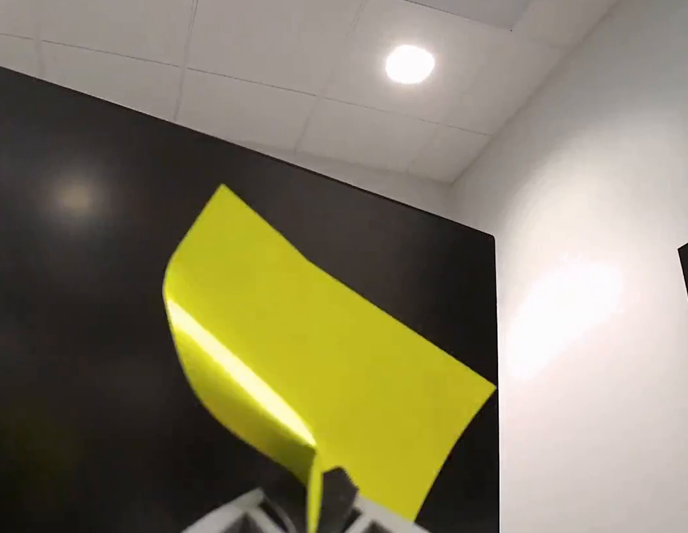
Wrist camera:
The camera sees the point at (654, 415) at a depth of 1.87 m.
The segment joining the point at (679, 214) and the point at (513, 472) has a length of 1.21 m.
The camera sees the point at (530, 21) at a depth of 2.49 m.
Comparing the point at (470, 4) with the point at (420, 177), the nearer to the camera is the point at (470, 4).
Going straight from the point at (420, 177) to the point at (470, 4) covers 1.18 m.
